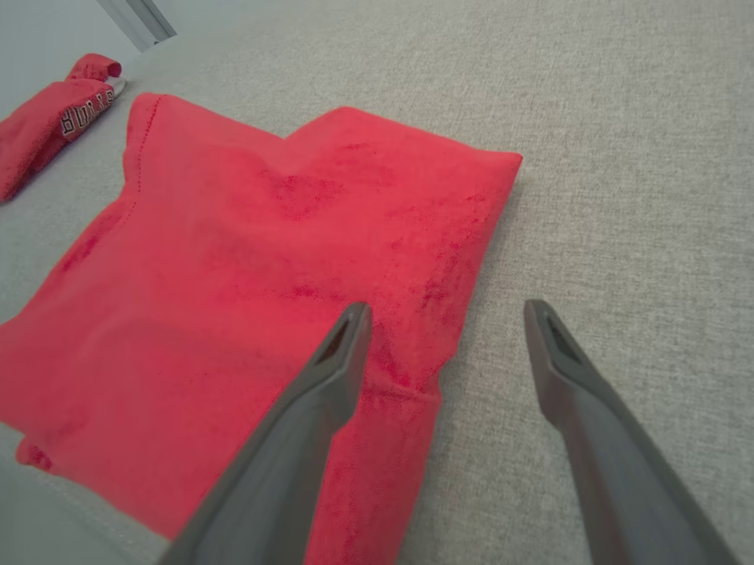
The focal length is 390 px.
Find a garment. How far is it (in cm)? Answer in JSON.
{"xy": [23, 142], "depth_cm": 32.8}
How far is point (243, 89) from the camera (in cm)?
29.3
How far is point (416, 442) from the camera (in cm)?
11.6
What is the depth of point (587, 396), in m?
0.076
